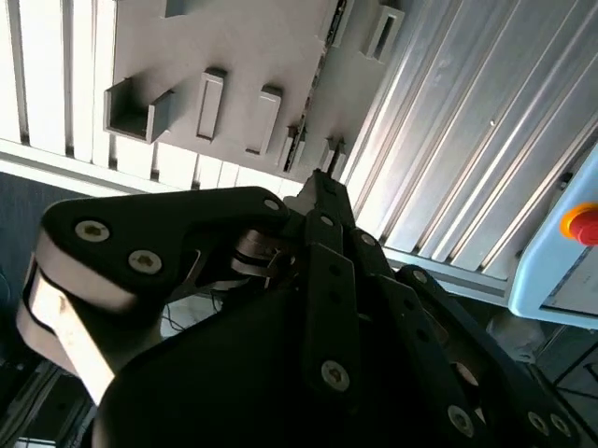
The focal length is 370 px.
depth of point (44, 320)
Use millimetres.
About 81 millimeters.

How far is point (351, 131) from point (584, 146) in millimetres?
About 210 millimeters.

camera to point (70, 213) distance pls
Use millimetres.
About 77 millimeters.

